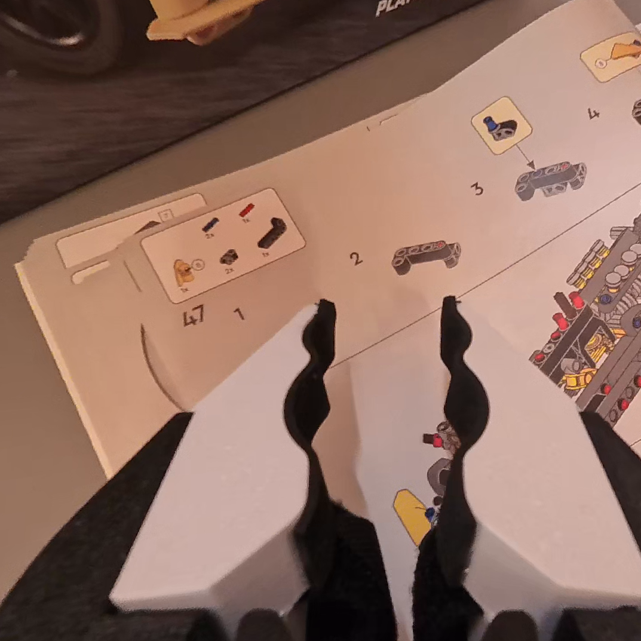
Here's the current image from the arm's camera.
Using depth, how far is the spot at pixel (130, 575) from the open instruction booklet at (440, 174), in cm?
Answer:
17.5 centimeters
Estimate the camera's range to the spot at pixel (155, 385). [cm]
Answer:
17.4 centimeters
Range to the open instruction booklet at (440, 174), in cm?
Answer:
19.5 centimeters
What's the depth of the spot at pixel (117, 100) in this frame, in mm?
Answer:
180 millimeters
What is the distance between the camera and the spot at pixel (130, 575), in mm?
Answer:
67 millimeters
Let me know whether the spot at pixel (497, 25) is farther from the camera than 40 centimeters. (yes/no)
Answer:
no
